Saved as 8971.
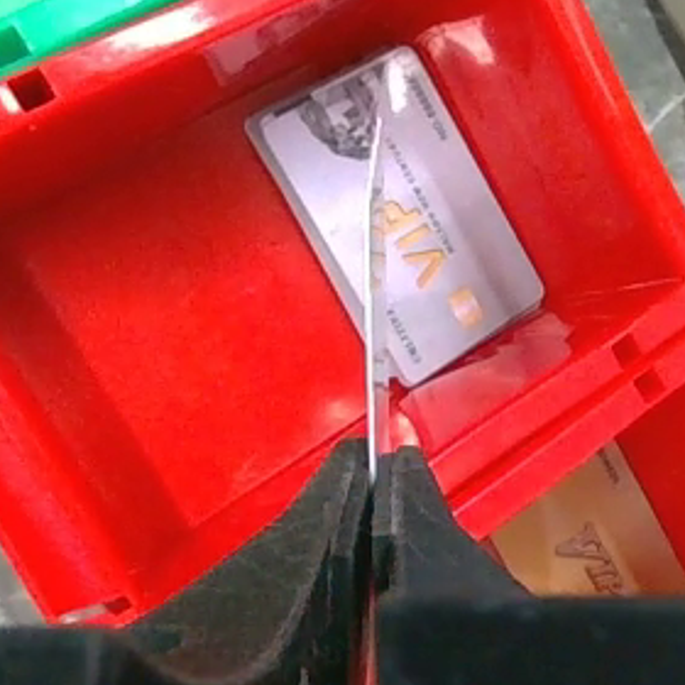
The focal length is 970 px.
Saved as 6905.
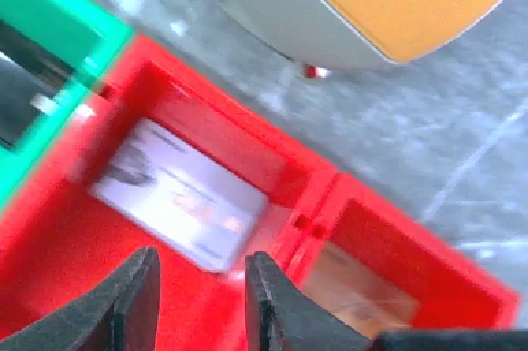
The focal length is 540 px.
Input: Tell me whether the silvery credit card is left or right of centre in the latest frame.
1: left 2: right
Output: 1
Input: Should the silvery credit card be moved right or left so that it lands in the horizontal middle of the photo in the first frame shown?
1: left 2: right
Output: 1
